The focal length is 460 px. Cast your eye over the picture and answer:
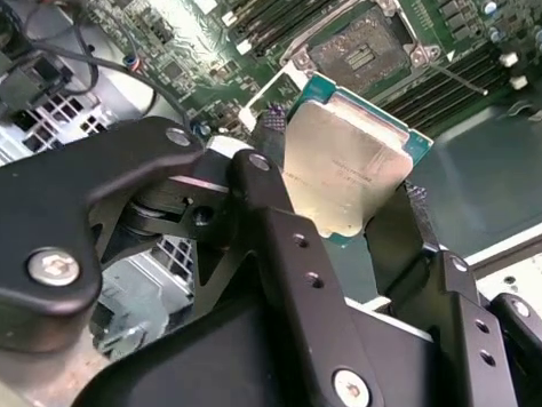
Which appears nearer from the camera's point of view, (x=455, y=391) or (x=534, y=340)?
(x=455, y=391)

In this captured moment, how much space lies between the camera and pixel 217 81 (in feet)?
1.158

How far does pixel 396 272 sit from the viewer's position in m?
0.131

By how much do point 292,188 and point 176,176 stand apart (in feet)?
0.184

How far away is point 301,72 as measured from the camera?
0.335m

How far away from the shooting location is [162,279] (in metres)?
0.366

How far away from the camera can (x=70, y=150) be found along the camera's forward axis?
87 mm

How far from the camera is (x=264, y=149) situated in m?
0.125

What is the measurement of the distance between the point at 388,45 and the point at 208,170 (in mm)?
259

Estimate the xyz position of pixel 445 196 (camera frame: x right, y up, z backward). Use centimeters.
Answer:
(12.1, 0.5, -30.8)

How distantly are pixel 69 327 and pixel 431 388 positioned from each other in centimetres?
6.0

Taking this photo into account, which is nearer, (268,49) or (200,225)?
(200,225)

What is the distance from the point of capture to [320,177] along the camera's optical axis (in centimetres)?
14.7

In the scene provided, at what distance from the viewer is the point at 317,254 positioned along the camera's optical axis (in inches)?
3.40

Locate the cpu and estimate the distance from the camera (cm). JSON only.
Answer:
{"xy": [343, 154], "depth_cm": 14.2}

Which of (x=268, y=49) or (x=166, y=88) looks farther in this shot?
(x=166, y=88)

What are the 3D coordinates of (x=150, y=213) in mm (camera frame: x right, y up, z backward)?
(-27, -2, -102)

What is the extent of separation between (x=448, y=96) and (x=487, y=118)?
3.7 centimetres
